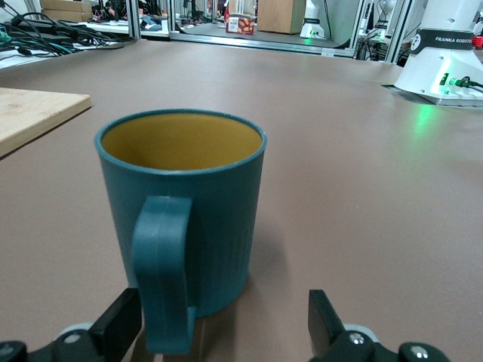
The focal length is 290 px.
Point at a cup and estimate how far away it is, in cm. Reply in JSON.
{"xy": [178, 190], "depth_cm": 11.2}
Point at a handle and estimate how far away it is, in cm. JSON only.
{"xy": [161, 225], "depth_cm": 10.1}
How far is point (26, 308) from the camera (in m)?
0.154
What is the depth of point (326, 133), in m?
0.432
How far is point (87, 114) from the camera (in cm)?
42.3
